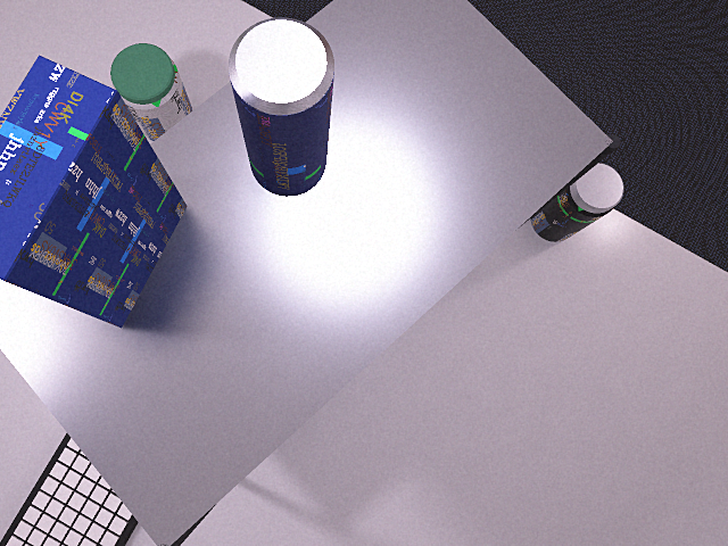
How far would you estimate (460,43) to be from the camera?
1.537 ft

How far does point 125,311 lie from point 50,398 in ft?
0.242

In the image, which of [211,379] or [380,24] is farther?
[380,24]

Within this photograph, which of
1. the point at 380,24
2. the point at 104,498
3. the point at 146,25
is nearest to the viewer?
the point at 380,24

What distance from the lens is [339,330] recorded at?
41.8 centimetres

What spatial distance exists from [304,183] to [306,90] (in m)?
0.111

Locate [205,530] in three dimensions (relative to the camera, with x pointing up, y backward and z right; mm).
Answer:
(-312, -750, -192)

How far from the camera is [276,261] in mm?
424

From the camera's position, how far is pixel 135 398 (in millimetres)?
397

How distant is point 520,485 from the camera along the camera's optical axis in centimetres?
79.6

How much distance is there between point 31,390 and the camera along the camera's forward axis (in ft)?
2.503

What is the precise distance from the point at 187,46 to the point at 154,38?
0.049 meters

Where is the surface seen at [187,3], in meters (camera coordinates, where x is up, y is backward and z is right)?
(0.387, -0.888, -0.254)

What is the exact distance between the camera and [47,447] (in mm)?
751

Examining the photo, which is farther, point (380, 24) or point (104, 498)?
point (104, 498)

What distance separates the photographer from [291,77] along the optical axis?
30.6cm

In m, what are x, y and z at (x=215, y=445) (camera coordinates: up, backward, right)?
(-0.110, -0.396, -0.095)

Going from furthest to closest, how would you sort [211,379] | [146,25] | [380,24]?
[146,25], [380,24], [211,379]

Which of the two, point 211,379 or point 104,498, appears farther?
point 104,498

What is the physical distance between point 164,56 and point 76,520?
56.1 cm

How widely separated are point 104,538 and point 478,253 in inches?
22.79

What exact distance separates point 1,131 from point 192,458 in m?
0.229

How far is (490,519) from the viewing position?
0.785 meters
